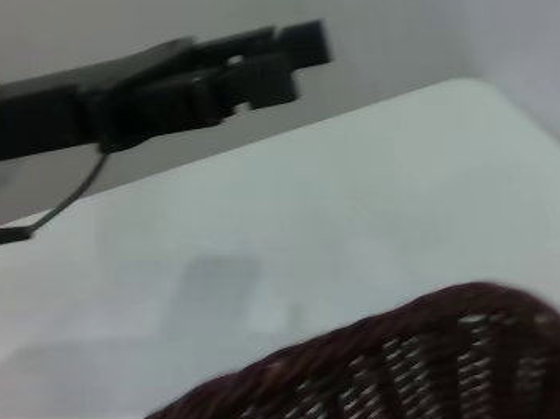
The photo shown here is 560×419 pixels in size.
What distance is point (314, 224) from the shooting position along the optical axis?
61.4cm

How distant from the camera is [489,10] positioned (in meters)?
0.662

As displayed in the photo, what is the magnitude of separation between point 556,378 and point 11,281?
396 millimetres

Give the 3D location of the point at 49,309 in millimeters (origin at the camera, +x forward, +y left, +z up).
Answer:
(604, 141, -61)

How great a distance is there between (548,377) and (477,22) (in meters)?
0.390

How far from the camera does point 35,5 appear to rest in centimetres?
101.5

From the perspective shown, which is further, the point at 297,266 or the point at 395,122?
the point at 395,122

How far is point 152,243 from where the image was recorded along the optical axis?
2.095 ft

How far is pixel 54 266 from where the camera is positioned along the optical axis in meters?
0.641

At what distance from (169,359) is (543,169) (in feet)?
0.861

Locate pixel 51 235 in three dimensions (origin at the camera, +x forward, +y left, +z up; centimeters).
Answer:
(67.4, 15.8, -1.8)

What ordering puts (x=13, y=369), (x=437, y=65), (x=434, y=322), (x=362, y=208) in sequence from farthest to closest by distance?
(x=437, y=65), (x=362, y=208), (x=13, y=369), (x=434, y=322)

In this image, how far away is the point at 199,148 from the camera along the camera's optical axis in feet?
3.382

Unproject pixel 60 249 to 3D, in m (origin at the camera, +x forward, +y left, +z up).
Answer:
(0.656, 0.147, -0.027)

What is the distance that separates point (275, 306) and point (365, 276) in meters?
0.055

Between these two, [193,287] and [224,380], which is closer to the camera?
[224,380]

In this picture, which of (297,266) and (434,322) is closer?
(434,322)

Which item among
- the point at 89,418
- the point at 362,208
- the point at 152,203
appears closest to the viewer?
the point at 89,418

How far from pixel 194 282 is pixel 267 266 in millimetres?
46

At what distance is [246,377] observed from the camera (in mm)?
375

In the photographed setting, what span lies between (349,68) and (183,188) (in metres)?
0.450

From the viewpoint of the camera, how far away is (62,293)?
0.614 metres

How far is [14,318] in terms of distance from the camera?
1.977 feet
